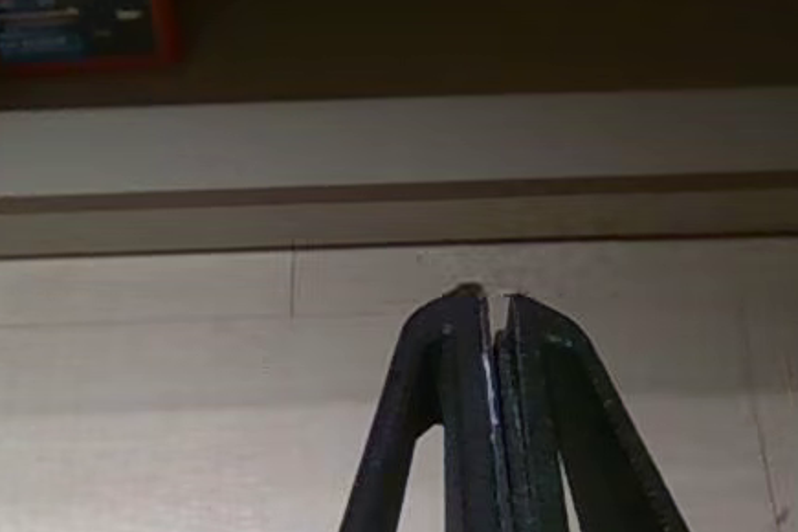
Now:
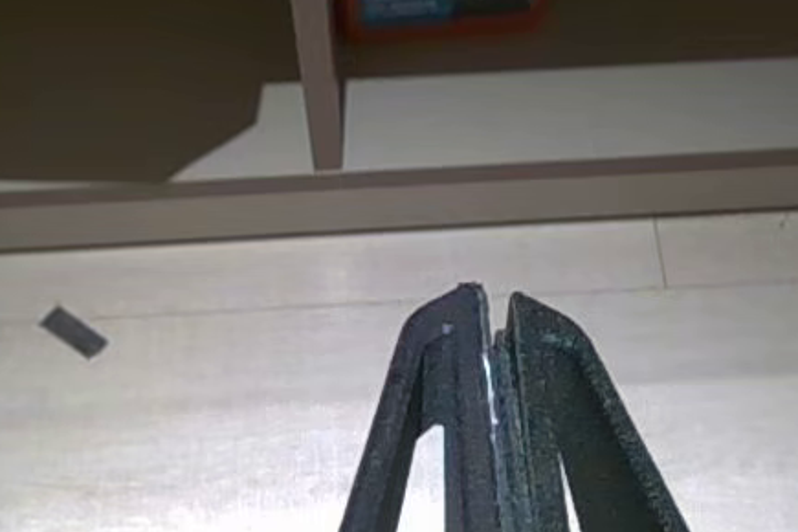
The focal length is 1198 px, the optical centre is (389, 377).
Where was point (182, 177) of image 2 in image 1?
out of view
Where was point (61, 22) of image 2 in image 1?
out of view
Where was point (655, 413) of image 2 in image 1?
[261, 436]
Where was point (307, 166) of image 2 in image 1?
out of view
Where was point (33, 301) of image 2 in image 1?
out of view
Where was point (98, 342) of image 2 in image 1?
out of view
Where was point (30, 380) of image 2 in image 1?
out of view
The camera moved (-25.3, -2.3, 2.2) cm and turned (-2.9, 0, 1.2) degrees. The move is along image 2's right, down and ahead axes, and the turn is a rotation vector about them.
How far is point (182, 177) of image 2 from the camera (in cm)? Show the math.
Match in image 1: out of view, so can't triangulate
Estimated depth ≈ 75.8 cm
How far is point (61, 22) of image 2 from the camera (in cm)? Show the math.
Match in image 1: out of view, so can't triangulate
Estimated depth ≈ 80.8 cm
